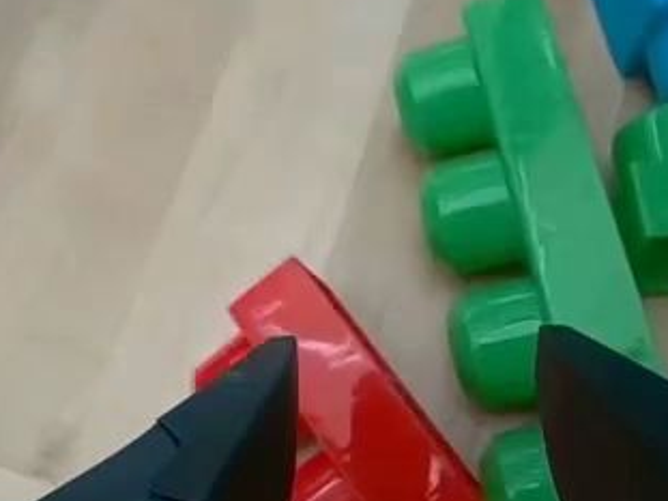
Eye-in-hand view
The camera sees the surface at (x=376, y=46) at a depth of 19.7 cm.
From the viewpoint, the long green block at (x=538, y=272) is farther than the surface at (x=250, y=411) by approximately 6.1 cm.
Of the two, the surface at (x=134, y=441) and the surface at (x=385, y=368), the farther is the surface at (x=385, y=368).
The small red block at (x=355, y=426) has a depth from the camera of 13.2 cm.
The 3D distance between the small red block at (x=355, y=426) and the long green block at (x=538, y=272) comes to 4.8 cm.
Looking through the camera, the surface at (x=93, y=125) is about 19.8 cm away.
The Euclidean distance from the surface at (x=376, y=46) to the surface at (x=385, y=368) measures 9.9 cm.
The surface at (x=89, y=115) and the surface at (x=89, y=95) are 0.6 cm apart.
